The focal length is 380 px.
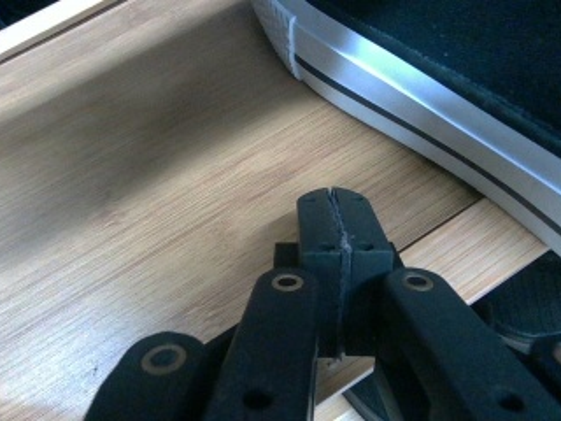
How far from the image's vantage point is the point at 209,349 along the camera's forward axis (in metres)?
0.06

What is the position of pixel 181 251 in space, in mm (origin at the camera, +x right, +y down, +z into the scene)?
(-31, 13, 122)

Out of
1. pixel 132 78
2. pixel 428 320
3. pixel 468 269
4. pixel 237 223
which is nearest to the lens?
pixel 428 320

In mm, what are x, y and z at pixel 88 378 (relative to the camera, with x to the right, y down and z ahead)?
(-54, 48, 109)

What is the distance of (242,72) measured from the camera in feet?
0.51

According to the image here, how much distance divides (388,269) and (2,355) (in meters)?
0.12

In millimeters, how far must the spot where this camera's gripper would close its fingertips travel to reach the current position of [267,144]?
43

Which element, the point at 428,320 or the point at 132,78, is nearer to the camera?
the point at 428,320

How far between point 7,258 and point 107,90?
0.257 feet

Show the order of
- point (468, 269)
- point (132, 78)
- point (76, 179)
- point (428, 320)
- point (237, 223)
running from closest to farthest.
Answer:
point (428, 320) < point (468, 269) < point (237, 223) < point (76, 179) < point (132, 78)

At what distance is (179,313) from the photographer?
0.370 ft

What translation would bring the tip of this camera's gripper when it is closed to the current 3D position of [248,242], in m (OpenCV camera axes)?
(-0.024, 0.003, 0.006)

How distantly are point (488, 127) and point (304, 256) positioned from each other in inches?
2.44

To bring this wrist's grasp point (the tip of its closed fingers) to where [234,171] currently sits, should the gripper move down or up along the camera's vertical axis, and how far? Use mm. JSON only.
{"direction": "up", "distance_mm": 21}

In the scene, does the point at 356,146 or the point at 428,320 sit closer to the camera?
the point at 428,320

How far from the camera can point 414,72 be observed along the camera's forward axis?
0.347 feet

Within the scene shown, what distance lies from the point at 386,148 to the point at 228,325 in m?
0.07

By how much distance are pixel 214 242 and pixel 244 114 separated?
0.05 metres

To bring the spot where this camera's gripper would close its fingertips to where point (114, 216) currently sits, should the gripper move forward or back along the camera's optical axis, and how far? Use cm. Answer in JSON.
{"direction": "forward", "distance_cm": 2.1}

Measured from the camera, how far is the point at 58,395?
0.11m

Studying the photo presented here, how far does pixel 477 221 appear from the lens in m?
0.11

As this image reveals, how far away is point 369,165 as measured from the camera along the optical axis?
12.4 cm

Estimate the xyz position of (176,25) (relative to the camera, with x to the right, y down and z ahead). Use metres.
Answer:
(-0.049, -0.086, 0.179)

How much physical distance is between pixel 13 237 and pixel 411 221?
138 millimetres

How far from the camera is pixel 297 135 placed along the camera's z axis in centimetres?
13.5

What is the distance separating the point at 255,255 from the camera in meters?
0.12
